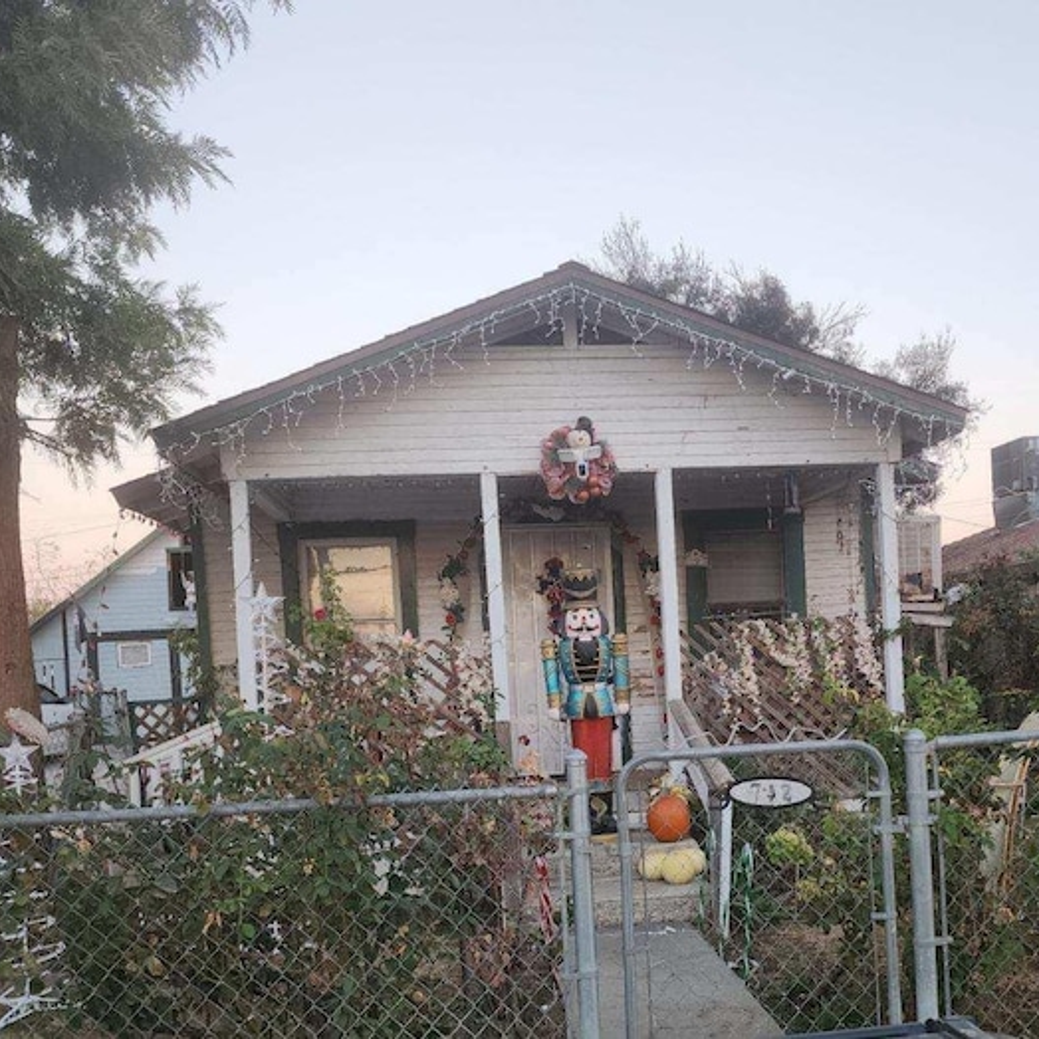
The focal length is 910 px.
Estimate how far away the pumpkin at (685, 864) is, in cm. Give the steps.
Edge pixels: (659, 866), (705, 866)
Real span ≈ 30.9 cm
Apparent span = 705 − 659 = 46 px
Distance = focal length × real span / apparent span = 910 × 30.9 / 46 = 611.3 cm
